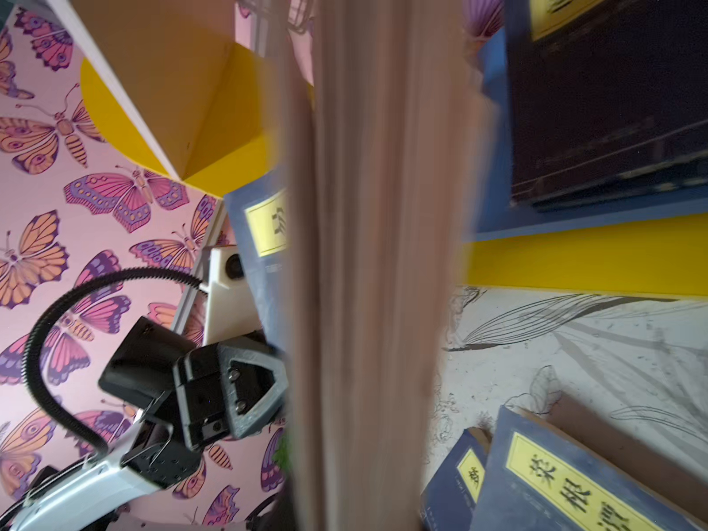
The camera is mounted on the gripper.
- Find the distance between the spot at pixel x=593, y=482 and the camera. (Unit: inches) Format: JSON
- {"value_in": 8.5}
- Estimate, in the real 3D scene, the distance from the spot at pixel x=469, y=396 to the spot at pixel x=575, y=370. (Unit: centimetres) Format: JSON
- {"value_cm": 12.3}
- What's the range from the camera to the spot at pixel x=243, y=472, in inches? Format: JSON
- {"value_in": 29.8}
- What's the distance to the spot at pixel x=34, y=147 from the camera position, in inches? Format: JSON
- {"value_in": 24.7}
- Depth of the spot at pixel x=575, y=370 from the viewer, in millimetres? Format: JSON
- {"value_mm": 275}
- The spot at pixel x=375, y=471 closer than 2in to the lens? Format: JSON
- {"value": false}
